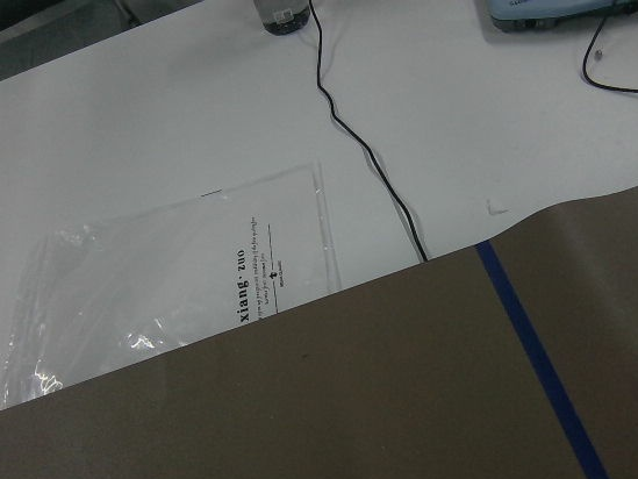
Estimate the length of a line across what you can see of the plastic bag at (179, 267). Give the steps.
True size ≈ 34.8 cm
Opposite edges: (11, 326), (324, 217)
Apparent size = √((324 − 11)² + (326 − 217)²) = 331 px
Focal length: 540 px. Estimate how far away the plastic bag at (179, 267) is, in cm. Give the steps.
Depth = focal length × true size / apparent size = 540 × 34.8 / 331 = 56.8 cm
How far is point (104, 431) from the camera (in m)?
0.352
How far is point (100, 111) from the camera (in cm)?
74.6
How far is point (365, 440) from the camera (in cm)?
30.9
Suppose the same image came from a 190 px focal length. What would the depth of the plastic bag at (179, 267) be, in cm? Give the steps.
Depth = focal length × true size / apparent size = 190 × 34.8 / 331 = 20.0 cm
